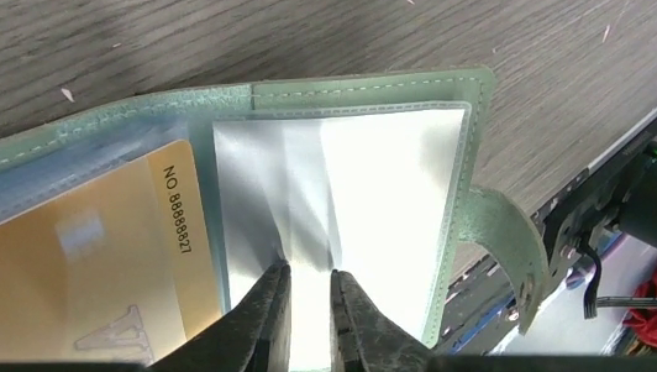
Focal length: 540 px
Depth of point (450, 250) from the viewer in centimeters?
16.5 cm
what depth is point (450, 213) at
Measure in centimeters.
15.5 cm
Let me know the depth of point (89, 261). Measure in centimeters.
10.6 cm
